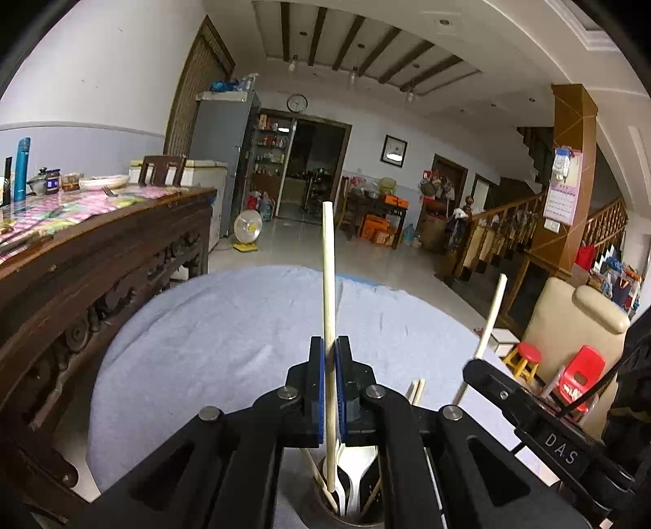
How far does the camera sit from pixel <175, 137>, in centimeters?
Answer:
182.7
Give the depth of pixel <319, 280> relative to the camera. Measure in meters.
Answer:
0.713
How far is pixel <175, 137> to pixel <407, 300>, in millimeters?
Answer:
2496
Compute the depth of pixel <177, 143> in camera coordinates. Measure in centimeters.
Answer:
191.3
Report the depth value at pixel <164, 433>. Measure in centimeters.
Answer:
20.9
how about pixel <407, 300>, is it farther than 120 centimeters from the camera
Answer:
No.
